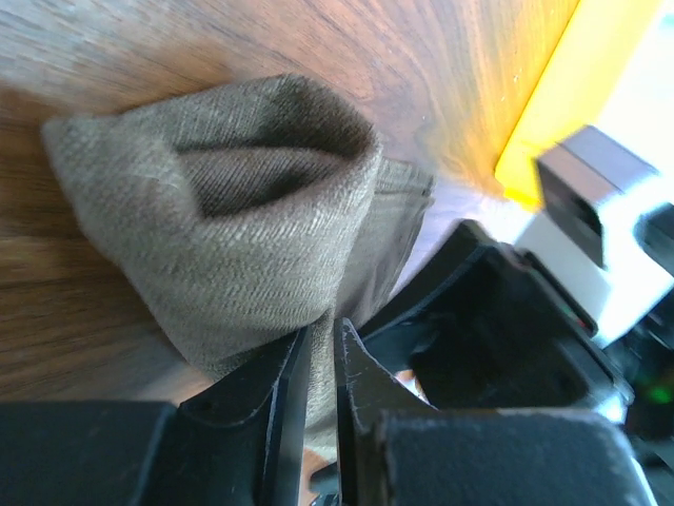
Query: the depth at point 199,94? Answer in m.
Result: 0.084 m
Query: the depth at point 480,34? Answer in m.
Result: 0.199 m
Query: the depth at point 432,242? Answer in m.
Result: 0.323 m
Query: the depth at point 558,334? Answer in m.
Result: 0.156 m
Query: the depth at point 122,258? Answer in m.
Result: 0.081 m
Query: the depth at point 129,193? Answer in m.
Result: 0.073 m
